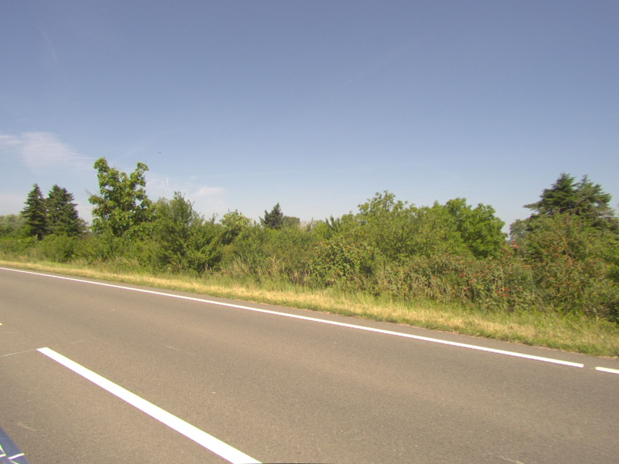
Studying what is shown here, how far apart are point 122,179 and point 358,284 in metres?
17.5

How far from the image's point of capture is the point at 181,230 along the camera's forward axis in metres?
14.8

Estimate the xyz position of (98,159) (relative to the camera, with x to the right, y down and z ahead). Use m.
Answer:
(-12.08, -4.01, 21.52)

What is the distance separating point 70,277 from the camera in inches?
559

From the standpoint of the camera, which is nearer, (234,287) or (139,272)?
(234,287)

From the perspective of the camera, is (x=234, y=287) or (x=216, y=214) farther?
(x=216, y=214)

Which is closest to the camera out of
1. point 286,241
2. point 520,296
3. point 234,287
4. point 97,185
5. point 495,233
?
point 520,296

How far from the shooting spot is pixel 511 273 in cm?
884

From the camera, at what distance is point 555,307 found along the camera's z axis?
8.26 metres

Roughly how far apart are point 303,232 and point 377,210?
25722 millimetres

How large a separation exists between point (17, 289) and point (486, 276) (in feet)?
41.9

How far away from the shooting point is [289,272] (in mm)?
12054

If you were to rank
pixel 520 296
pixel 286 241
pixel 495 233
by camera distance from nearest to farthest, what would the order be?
pixel 520 296, pixel 286 241, pixel 495 233

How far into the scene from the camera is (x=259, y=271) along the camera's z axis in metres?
12.0

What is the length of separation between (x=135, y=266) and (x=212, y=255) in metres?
4.21

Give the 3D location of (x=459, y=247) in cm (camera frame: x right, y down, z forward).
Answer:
(479, 47, 1258)

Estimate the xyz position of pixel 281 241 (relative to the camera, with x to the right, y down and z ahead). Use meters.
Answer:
(-1.06, 0.34, 14.58)

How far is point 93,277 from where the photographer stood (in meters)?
14.1

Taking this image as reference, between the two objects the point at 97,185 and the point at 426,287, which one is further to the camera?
the point at 97,185

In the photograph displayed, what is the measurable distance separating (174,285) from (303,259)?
4063 mm

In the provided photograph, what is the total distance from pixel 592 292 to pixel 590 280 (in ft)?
1.18

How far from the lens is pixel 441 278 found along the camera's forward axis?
30.7ft

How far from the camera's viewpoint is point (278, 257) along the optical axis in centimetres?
1283
